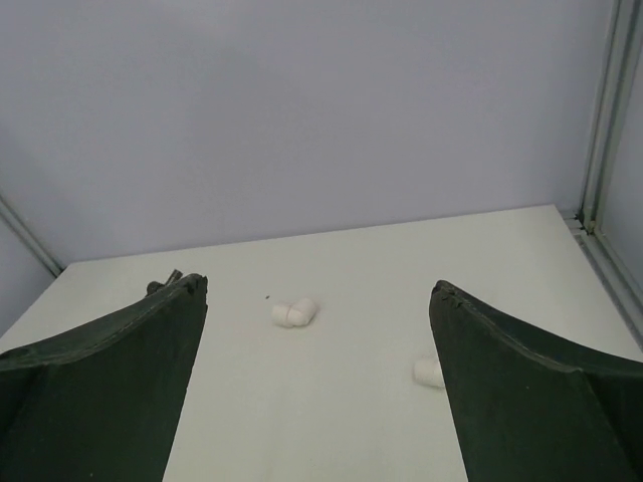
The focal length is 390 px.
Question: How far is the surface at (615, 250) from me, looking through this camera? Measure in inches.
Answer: The camera is separated from the surface at (615, 250) by 23.9 inches.

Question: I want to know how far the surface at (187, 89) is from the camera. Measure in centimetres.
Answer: The depth of the surface at (187, 89) is 66.6 centimetres.

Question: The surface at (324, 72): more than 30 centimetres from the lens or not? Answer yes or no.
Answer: yes

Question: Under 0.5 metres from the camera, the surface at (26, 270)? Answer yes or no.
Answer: no

